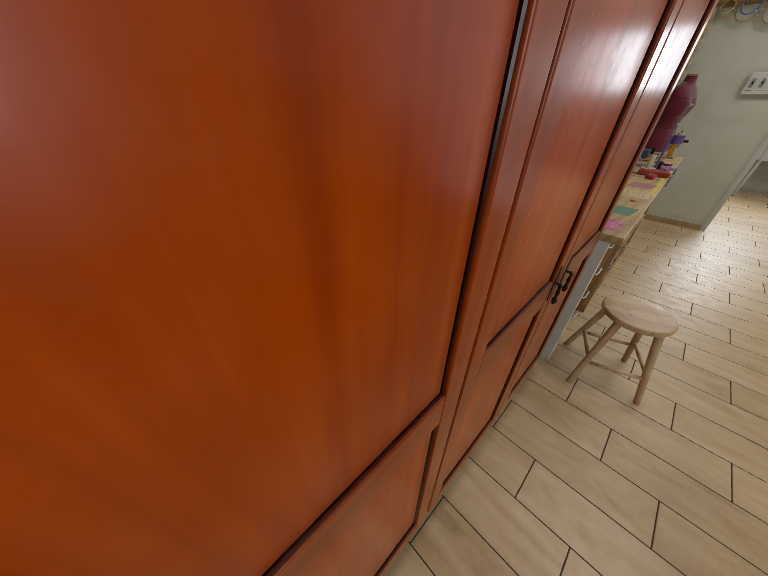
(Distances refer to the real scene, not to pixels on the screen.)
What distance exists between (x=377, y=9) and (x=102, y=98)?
0.12 metres

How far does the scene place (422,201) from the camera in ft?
0.70

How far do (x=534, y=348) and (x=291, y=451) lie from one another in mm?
1274

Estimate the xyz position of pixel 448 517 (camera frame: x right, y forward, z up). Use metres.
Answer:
(0.244, 1.023, -0.869)

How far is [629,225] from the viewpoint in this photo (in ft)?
4.06

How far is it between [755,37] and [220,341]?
4834 mm

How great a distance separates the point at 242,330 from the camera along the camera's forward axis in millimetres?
149

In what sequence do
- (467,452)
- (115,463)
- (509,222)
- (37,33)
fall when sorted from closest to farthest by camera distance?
(37,33)
(115,463)
(509,222)
(467,452)

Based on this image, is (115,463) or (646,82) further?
(646,82)

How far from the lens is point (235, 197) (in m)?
0.12

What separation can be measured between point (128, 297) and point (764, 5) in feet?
15.87

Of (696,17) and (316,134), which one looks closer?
(316,134)

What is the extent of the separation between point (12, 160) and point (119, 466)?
5.47 inches

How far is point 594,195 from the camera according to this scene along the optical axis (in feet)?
2.10

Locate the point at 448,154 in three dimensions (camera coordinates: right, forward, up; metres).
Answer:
(0.050, 0.210, 0.104)

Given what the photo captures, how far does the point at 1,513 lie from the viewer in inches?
4.25

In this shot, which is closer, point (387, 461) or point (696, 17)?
point (387, 461)

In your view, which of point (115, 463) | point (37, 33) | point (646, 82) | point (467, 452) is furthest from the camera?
point (467, 452)

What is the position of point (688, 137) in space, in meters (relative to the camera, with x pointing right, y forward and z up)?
(3.385, 3.002, 1.673)

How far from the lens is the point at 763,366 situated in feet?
5.24

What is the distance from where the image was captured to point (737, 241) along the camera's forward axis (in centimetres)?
298.0

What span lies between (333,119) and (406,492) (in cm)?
73.9

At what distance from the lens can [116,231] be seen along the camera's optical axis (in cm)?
9.7
